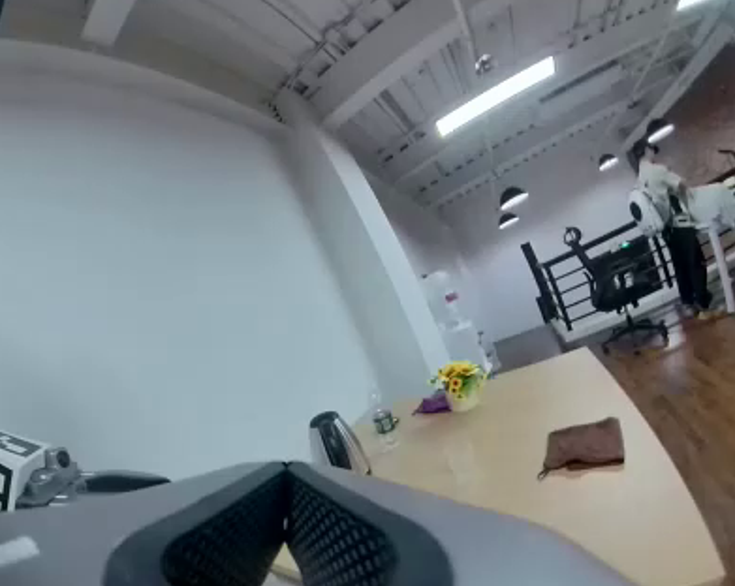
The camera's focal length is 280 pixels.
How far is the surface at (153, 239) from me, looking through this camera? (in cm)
That's 77.6 cm.
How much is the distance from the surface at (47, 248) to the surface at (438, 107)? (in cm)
Roughly 360.5 cm.
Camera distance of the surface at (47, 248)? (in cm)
Estimated at 46.7 cm.
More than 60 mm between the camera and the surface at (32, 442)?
Yes
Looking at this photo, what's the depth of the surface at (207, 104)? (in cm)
The depth is 129.0 cm.
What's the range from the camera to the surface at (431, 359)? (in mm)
That's 1700 mm.
